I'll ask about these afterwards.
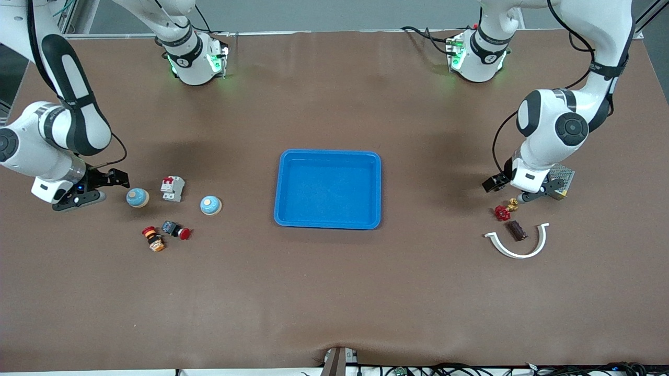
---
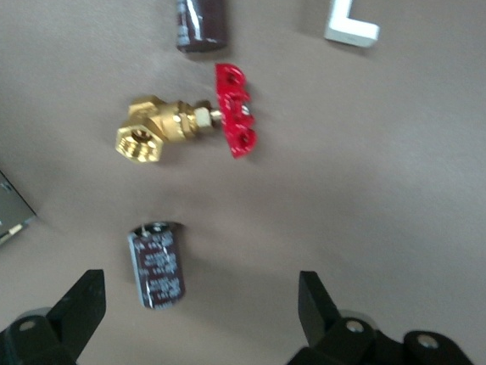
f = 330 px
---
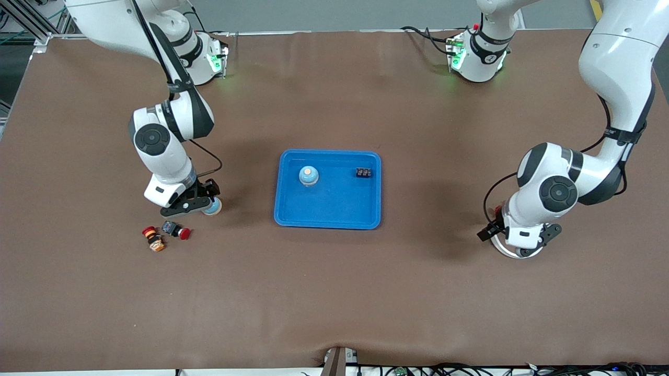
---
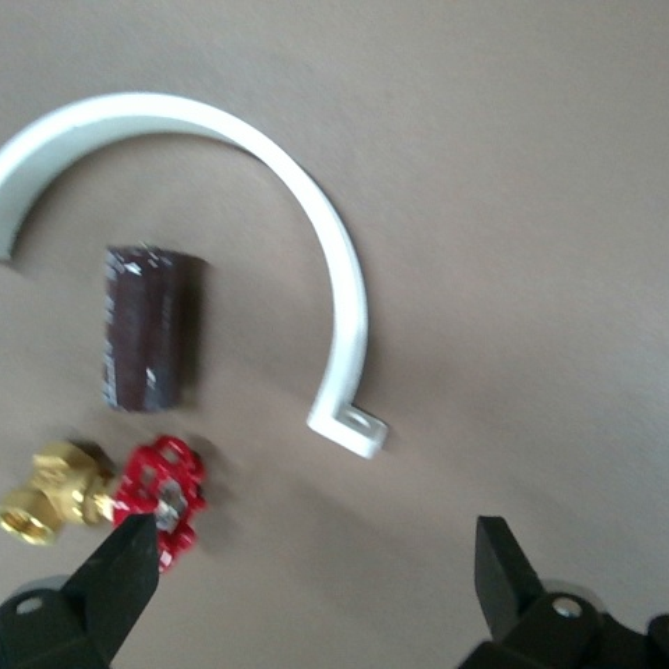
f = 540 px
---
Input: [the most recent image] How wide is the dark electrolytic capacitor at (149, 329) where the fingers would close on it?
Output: ~0.037 m.
